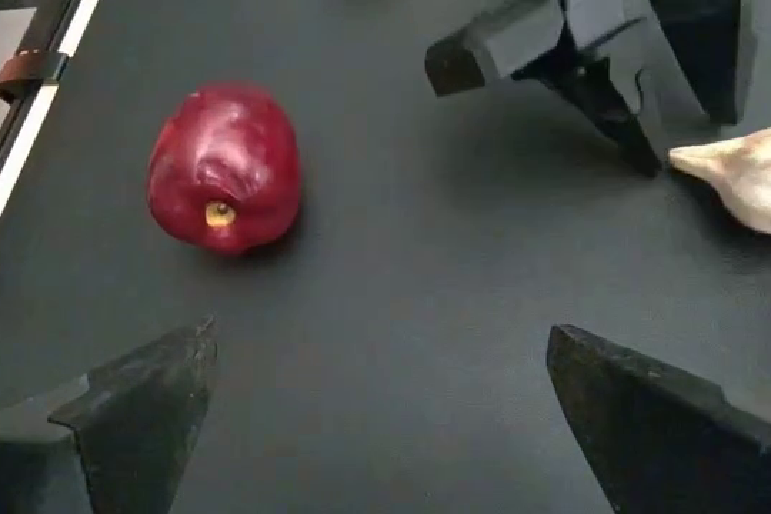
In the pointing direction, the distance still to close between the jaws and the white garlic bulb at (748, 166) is 9.3 cm.
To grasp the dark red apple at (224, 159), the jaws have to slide left.
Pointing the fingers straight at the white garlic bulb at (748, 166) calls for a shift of 15.2 cm right and 2.5 cm up.
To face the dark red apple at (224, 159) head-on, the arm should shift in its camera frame up.
